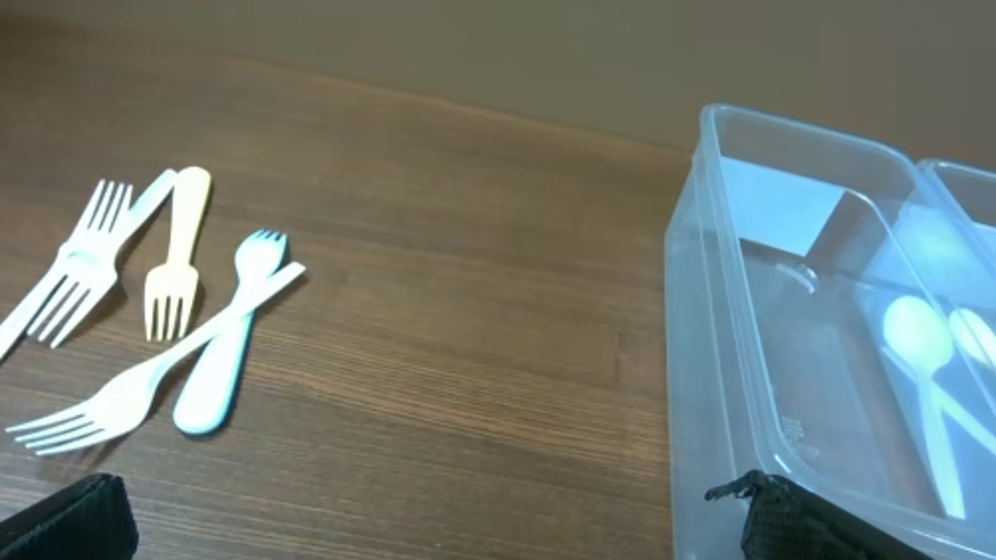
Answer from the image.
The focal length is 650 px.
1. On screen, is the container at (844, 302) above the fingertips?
Yes.
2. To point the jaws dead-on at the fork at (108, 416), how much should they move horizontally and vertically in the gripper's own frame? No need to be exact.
14 cm left, 10 cm down.
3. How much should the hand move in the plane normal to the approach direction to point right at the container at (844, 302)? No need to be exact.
28 cm right, 14 cm down.
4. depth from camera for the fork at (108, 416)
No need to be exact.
28 cm.
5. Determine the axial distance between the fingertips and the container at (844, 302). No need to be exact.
32 cm.
